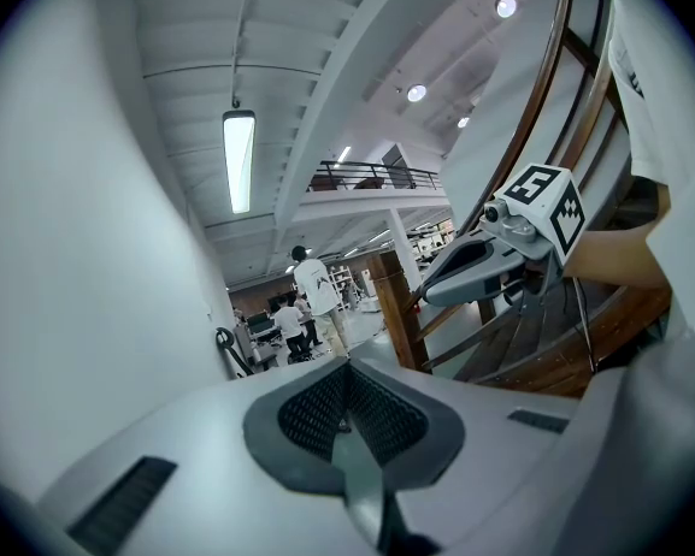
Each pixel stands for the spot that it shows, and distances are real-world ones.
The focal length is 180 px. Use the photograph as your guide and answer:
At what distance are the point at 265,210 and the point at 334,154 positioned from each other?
2.348m

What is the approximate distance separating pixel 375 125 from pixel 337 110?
3.220m

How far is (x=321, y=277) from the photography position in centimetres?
249.1

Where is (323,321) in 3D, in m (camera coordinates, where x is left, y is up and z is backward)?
(0.343, -0.630, -2.540)

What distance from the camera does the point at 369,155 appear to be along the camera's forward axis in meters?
4.184

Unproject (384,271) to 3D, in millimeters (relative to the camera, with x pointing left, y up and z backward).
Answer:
(-238, 42, -1141)

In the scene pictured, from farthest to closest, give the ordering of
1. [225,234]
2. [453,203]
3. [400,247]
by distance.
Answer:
[400,247] → [225,234] → [453,203]

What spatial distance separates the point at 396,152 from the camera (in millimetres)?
4305

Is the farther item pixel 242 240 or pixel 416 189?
pixel 416 189

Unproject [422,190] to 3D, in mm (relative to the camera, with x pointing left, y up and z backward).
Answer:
(-2163, 2515, -4706)

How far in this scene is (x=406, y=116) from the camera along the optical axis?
324.7 centimetres

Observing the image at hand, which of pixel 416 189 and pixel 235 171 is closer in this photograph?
pixel 235 171

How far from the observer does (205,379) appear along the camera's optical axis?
863mm

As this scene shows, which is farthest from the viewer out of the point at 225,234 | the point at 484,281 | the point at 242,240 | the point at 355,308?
the point at 355,308

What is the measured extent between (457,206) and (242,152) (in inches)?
89.40

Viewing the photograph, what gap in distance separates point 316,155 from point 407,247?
3006mm

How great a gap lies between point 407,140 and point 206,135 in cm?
491.3

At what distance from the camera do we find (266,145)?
1.393 meters

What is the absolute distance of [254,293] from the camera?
5556mm

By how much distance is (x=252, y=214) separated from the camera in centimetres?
264.4

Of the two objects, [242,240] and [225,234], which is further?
[242,240]

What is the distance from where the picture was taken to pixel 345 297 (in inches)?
215.69

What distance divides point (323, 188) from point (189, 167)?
270.3cm
